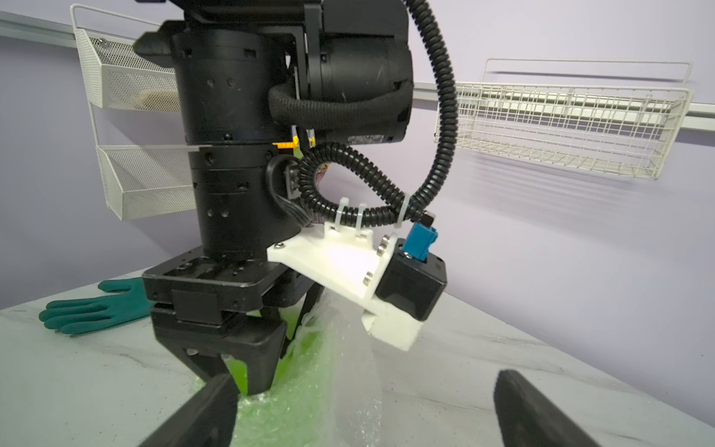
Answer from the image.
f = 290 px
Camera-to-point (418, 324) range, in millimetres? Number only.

147

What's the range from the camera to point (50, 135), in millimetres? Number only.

490

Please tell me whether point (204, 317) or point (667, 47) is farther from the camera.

point (667, 47)

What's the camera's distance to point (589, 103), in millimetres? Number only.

431

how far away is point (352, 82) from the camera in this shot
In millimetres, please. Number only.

142

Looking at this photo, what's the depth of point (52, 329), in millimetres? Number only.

453

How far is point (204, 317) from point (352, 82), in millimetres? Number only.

134

